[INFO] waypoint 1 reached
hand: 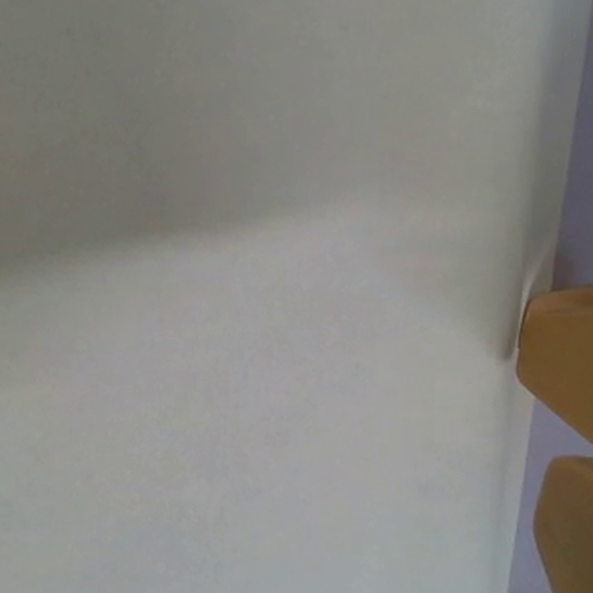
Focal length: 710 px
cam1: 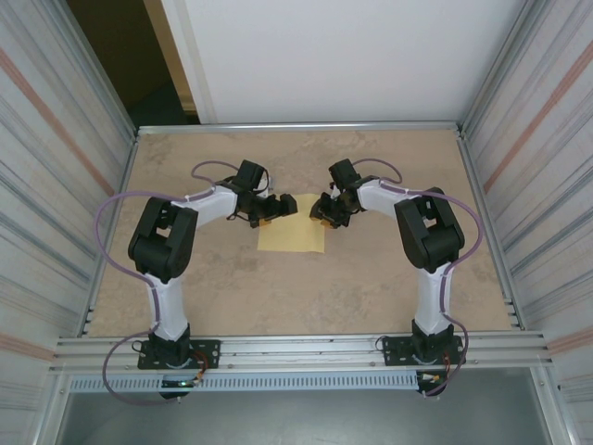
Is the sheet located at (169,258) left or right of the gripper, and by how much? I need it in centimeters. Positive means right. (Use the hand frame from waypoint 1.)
-0.5
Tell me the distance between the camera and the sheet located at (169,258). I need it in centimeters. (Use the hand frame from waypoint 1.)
11.3
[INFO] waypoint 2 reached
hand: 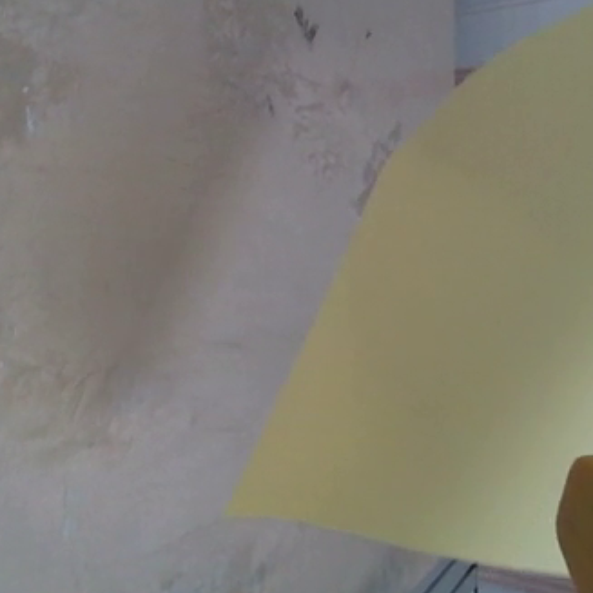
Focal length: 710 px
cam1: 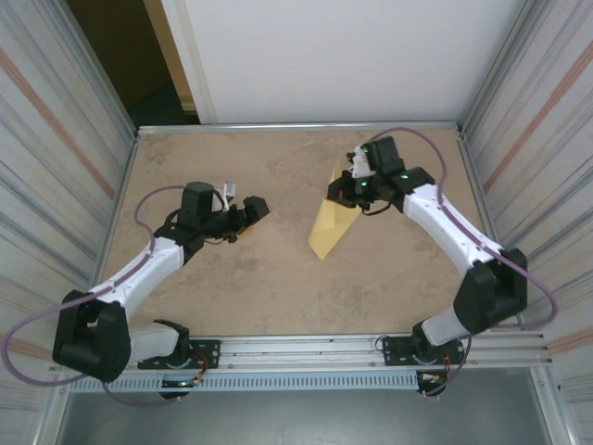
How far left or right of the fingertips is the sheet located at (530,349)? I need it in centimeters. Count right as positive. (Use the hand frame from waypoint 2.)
9.5
